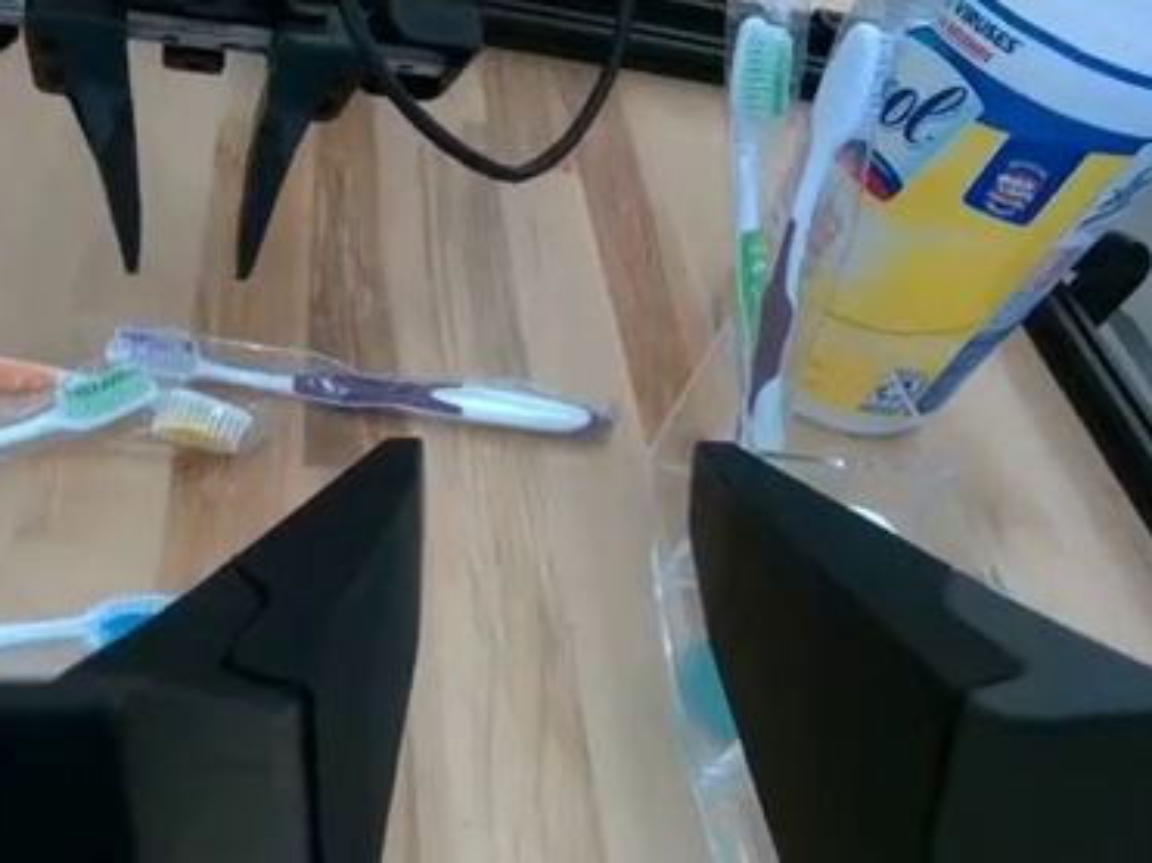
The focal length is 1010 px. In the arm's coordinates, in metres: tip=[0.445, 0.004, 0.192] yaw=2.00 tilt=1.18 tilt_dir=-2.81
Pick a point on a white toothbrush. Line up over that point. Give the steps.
White toothbrush: pixel (846, 97)
Spot straight below the gripper: below the image
Error right in the image ≈ 0.099 m
Error up in the image ≈ 0.161 m
Image right, in the arm's axes = (cos(yaw), sin(yaw)) = (cos(2.00), sin(2.00)) = (-0.416, 0.909)
Image up, in the arm's axes = (-sin(yaw), cos(yaw)) = (-0.909, -0.416)
Move = error right * image right + error up * image up = 0.099 * (-0.416, 0.909) + 0.161 * (-0.909, -0.416) = (-0.188, 0.023) m
Goal = tip + move = (0.445, 0.004) + (-0.188, 0.023) = (0.257, 0.027) m
Distance to move = sqrt((-0.188)^2 + 0.023^2) = 0.189 m
Lined up to begin with (within 0.02 m)? 0.189 >= 0.02, so no
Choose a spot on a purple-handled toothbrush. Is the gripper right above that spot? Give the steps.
Purple-handled toothbrush: pixel (156, 349)
Spot straight below the gripper: below the image
Error right in the image ≈ -0.076 m
Error up in the image ≈ 0.179 m
Image right, in the arm's axes = (cos(yaw), sin(yaw)) = (cos(2.00), sin(2.00)) = (-0.416, 0.909)
Image up, in the arm's axes = (-sin(yaw), cos(yaw)) = (-0.909, -0.416)
Move = error right * image right + error up * image up = -0.076 * (-0.416, 0.909) + 0.179 * (-0.909, -0.416) = (-0.131, -0.144) m
Goal = tip + move = (0.445, 0.004) + (-0.131, -0.144) = (0.314, -0.140) m
Distance to move = sqrt((-0.131)^2 + (-0.144)^2) = 0.195 m
Lined up (within 0.02 m)? 0.195 >= 0.02, so no
